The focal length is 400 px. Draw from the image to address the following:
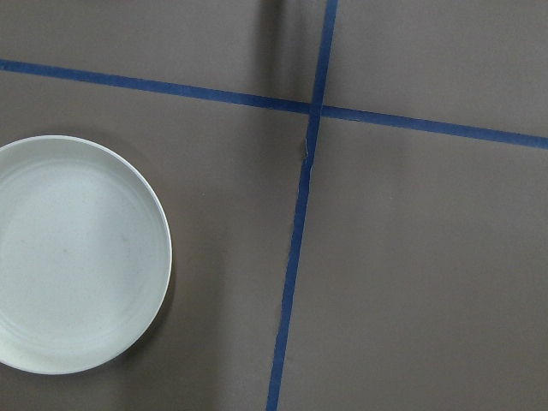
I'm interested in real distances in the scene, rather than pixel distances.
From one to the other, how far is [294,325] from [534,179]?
0.253 metres

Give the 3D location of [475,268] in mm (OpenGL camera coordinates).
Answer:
(180, -58, -356)

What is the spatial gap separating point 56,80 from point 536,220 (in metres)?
0.451

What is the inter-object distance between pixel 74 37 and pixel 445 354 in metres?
0.441

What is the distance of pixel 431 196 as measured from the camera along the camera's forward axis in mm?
356

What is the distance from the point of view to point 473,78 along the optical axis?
0.355 meters

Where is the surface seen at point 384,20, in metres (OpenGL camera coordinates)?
(0.099, 0.165, -0.355)

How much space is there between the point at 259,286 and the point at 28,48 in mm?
300

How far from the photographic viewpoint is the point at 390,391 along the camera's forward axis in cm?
35.6

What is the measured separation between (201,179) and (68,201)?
4.71 inches

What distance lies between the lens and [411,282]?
1.168 feet

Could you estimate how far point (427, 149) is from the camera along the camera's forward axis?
35.6cm

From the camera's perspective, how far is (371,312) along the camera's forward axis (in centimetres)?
35.6

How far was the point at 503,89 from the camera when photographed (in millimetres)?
355

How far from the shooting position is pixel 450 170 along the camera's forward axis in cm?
35.6

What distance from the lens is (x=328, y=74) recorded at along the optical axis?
356 mm

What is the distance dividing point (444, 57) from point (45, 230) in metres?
0.390

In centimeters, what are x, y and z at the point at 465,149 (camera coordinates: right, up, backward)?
(17.1, 4.9, -35.5)
